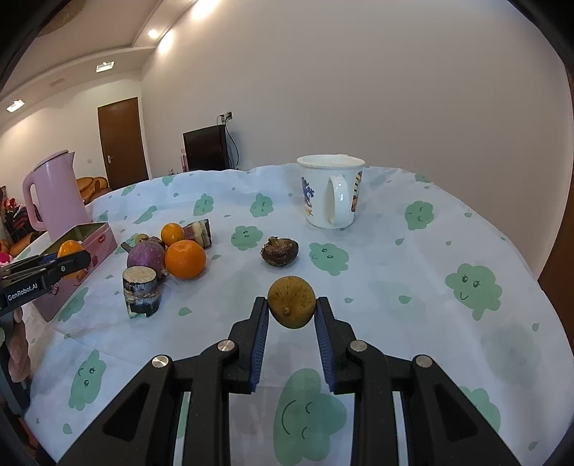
**Question:** Reading across the image the way English is read, which one comes later, the mug or the tangerine at pixel (186, 257)?
**Answer:** the mug

**Question:** If the column index for the tangerine at pixel (186, 257) were accidentally copied from the small brownish fruit at pixel (290, 296), would it be too small or too large, with columns numbered left to right?
**Answer:** too large

**Question:** Scrolling through this picture from its upper end, which of the tangerine at pixel (186, 257) or the mug do you come across first?
**Answer:** the mug

**Question:** Does a band rising from the image's bottom edge touch the small brownish fruit at pixel (290, 296) before it touches the mug?
**Answer:** yes

**Question:** If an editor dragged the two together until they overlapped, respecting occlusion by depth, which of the small brownish fruit at pixel (290, 296) or the tangerine at pixel (186, 257) would get covered?
**Answer:** the tangerine

